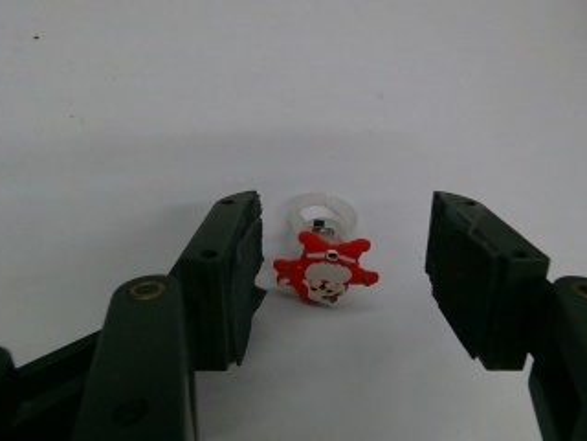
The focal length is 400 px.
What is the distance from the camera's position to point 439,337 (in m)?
0.127

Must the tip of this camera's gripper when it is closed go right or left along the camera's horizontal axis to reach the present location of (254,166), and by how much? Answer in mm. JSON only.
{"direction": "left", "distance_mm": 30}

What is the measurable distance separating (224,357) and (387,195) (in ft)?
0.294

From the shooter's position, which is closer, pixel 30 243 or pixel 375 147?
pixel 30 243

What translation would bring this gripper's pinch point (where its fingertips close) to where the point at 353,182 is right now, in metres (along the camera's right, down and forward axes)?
(0.005, -0.015, 0.031)

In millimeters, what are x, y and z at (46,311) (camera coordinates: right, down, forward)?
(-61, 23, 103)

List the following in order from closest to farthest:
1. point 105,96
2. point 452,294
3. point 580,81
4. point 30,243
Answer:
1. point 452,294
2. point 30,243
3. point 105,96
4. point 580,81

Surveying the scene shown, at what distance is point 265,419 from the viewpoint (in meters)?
0.105

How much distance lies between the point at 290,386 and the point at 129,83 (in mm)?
108

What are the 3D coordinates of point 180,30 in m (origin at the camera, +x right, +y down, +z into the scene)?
(-0.041, -0.069, 0.148)

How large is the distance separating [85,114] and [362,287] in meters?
0.101

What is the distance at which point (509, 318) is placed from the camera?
0.071 m

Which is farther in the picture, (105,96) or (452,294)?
(105,96)

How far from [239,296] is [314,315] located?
4.4 cm

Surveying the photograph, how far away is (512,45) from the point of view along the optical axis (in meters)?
0.200

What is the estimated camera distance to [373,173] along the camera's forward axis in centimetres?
14.5

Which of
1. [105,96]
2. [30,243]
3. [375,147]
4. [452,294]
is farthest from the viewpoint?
[375,147]

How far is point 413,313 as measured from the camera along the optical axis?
128mm

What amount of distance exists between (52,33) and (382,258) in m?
0.131

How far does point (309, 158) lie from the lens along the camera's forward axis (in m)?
0.141

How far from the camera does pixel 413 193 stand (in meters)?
0.147

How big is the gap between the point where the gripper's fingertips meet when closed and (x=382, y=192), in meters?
0.038

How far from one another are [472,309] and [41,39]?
149 millimetres

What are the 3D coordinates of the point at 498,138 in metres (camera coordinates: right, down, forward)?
(0.091, -0.036, 0.170)

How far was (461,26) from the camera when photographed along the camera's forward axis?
194mm

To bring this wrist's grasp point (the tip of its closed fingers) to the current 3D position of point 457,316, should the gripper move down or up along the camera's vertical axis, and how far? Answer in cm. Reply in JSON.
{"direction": "down", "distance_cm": 1.9}

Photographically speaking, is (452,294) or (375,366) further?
(375,366)
